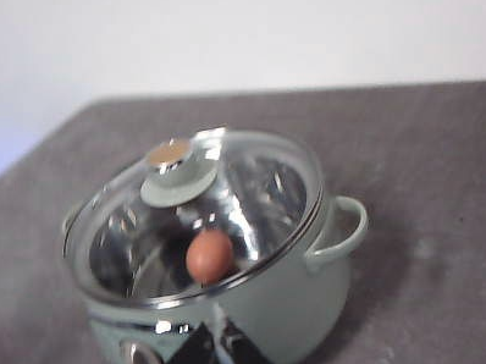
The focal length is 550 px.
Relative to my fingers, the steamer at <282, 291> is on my right.
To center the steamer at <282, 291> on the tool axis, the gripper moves 0.050 meters to the right and 0.125 meters down.
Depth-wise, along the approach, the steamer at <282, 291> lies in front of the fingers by 0.258 meters.
